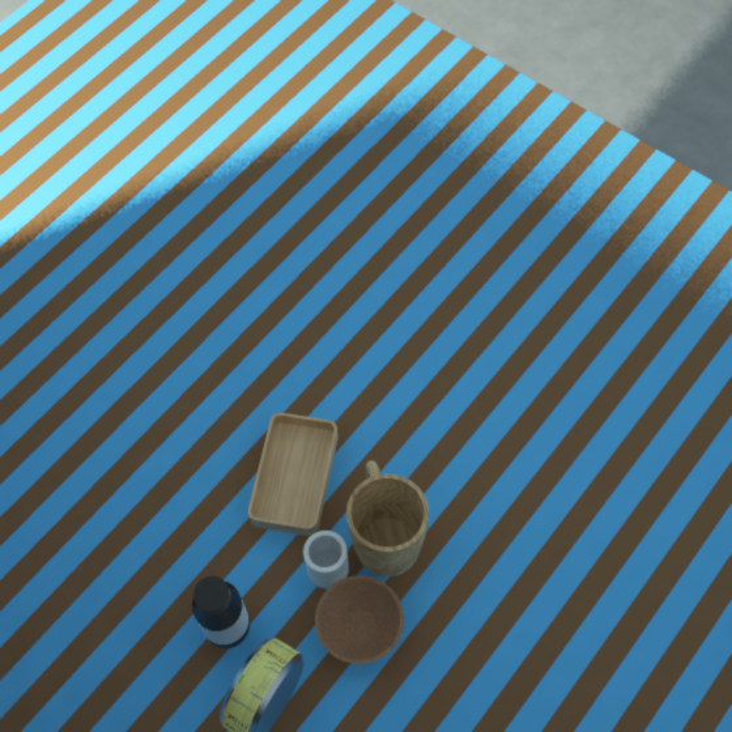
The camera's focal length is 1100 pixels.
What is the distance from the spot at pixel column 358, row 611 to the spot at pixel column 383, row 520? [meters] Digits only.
0.09

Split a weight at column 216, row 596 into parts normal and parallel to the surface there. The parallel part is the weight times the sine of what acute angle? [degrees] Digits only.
0

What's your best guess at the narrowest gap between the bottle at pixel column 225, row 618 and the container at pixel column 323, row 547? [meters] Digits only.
0.07

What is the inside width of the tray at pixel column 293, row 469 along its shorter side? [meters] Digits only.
0.06

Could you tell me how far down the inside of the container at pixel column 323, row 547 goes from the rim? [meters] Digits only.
0.05

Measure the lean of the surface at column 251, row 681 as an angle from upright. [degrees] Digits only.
84

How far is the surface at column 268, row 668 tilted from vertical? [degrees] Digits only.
73

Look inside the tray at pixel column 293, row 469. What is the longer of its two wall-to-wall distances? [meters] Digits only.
0.11

